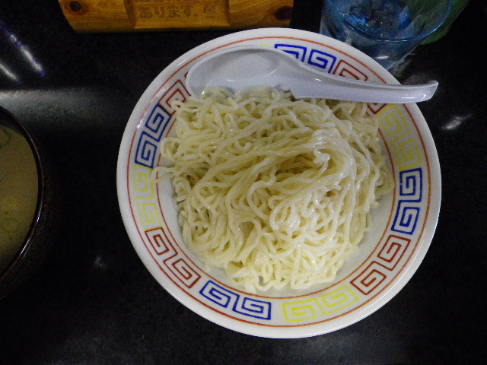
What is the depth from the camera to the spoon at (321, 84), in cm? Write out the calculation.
Edges: (189, 70), (437, 83)
True span across the view: about 17.5 cm
Span in the image = sqrt((437 - 189)^2 + (83 - 70)^2) = 248 px
Focal length: about 390 px
Depth = focal length * true span / span in the image = 390 * 17.5 / 248 = 27.5 cm
